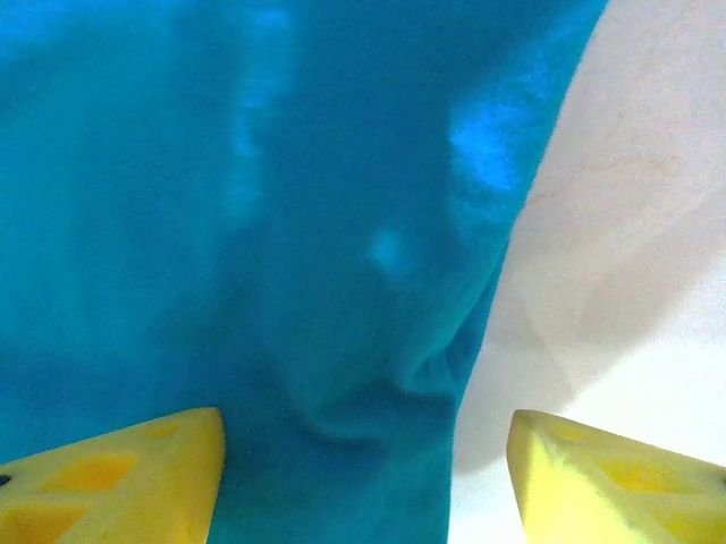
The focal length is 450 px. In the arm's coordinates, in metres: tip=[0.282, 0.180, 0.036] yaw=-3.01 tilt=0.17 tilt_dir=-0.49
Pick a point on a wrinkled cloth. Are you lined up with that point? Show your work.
Wrinkled cloth: pixel (263, 197)
Where the gripper would land: (369, 418)
Offset right in the picture: about -0.024 m
Offset up in the picture: about 0.046 m
Picture right, in the arm's axes = (cos(yaw), sin(yaw)) = (cos(-3.01), sin(-3.01)) = (-0.991, -0.131)
Picture up, in the arm's axes = (-sin(yaw), cos(yaw)) = (0.131, -0.991)
Move = offset right * picture right + offset up * picture up = -0.024 * (-0.991, -0.131) + 0.046 * (0.131, -0.991) = (0.030, -0.042) m
New position = tip + move = (0.282, 0.180) + (0.030, -0.042) = (0.312, 0.138) m
Distance to move = sqrt(0.030^2 + (-0.042)^2) = 0.052 m
Lined up (within 0.02 m)? 0.052 >= 0.02, so no
